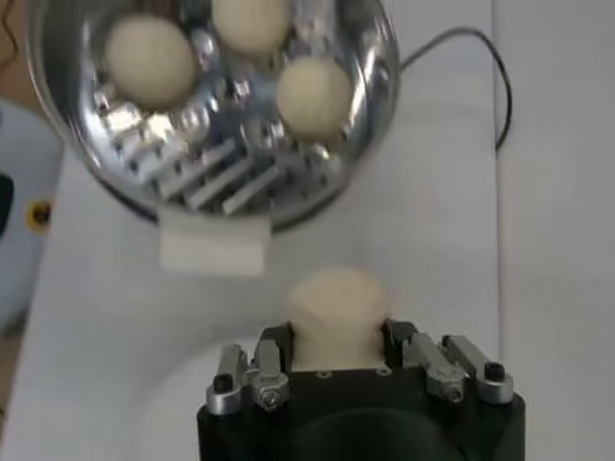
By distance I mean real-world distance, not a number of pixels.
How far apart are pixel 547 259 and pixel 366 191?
0.30 metres

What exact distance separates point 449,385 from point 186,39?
367mm

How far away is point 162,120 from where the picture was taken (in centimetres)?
38.7

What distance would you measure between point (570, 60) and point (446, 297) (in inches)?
18.91

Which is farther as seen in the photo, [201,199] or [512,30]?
[512,30]

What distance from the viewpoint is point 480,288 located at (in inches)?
23.14

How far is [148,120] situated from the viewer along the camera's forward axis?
0.38 m

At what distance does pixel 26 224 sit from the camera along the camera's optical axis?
96.2 centimetres

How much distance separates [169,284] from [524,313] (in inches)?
19.40

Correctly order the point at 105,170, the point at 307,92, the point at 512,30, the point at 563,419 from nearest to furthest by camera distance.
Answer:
the point at 105,170 < the point at 307,92 < the point at 563,419 < the point at 512,30

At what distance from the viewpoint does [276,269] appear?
1.759ft

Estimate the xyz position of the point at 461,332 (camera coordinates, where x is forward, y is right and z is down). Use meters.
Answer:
(0.567, 0.215, 0.143)

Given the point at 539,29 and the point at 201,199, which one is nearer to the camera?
the point at 201,199

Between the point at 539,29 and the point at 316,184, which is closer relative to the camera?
the point at 316,184

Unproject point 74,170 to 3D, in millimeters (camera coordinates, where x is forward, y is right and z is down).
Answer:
(510, -285, -72)

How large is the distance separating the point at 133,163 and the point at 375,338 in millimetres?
271

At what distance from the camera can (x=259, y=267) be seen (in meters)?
0.33

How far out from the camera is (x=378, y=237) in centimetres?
57.5

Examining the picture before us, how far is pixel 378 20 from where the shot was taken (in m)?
0.37

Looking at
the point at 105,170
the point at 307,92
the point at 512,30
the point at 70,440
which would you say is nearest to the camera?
the point at 105,170

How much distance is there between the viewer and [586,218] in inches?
25.30

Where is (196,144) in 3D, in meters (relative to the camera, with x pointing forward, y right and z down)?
(0.389, -0.104, -0.080)

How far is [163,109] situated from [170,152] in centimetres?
4.1
